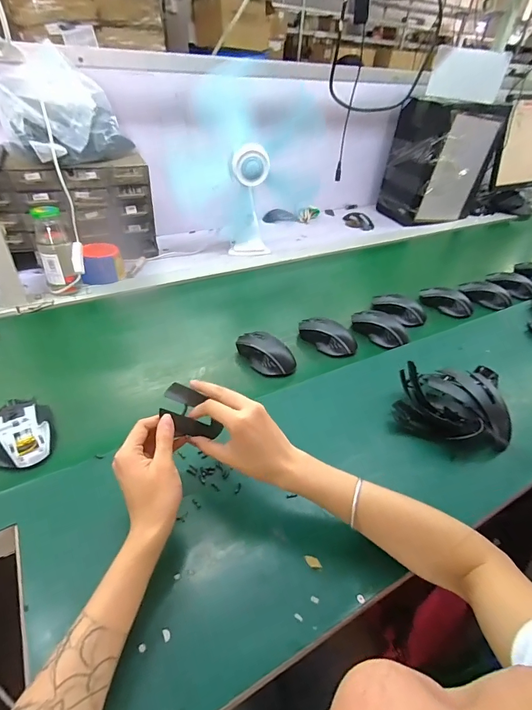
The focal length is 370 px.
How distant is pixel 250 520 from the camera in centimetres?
44.0

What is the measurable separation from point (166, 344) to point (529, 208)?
170.9 cm

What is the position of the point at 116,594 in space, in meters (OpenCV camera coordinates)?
(-0.127, 0.205, 0.317)

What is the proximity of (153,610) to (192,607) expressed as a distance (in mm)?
37

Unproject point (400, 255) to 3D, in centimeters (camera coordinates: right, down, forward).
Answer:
(51.2, -37.9, 141.4)

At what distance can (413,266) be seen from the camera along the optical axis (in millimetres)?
1442

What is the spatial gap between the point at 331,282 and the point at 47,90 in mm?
972

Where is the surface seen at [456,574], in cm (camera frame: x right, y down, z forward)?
(19.1, 21.9, 37.1)

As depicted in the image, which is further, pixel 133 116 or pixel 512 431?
pixel 133 116

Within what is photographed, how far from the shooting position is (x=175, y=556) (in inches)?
15.87

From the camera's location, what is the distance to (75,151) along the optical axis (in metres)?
0.715

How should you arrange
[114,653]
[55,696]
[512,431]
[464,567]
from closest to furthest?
1. [55,696]
2. [114,653]
3. [464,567]
4. [512,431]

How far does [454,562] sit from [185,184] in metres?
1.039

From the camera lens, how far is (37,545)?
39.5cm

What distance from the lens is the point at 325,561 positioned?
1.336 feet

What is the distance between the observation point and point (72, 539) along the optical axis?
413mm

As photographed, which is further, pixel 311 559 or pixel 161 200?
pixel 161 200

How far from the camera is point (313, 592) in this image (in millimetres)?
384

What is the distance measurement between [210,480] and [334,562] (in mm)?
171

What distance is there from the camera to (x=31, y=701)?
0.270m

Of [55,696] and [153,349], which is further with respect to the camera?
[153,349]

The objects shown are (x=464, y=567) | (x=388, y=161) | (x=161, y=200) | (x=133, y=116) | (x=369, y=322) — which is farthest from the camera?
(x=388, y=161)

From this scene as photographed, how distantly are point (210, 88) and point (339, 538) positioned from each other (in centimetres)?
97.0
